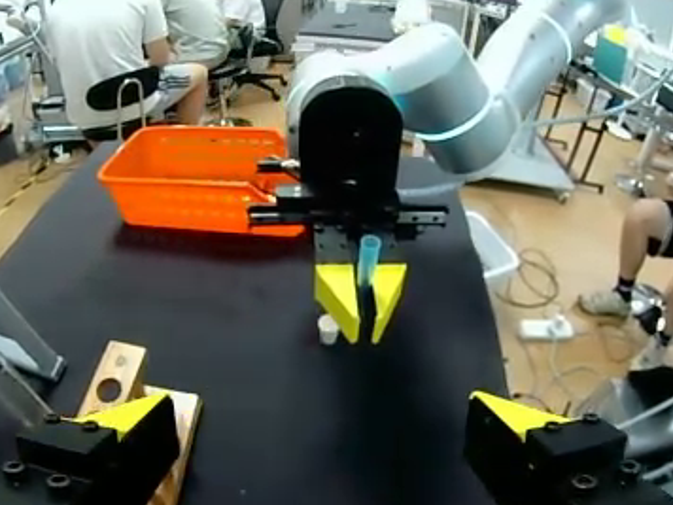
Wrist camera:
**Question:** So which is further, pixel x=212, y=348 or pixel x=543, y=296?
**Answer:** My answer is pixel x=543, y=296.

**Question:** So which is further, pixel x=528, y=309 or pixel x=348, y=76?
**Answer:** My answer is pixel x=528, y=309.

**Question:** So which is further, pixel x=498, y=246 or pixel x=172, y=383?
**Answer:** My answer is pixel x=498, y=246.

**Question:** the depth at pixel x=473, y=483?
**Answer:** Maybe 30.0 cm.

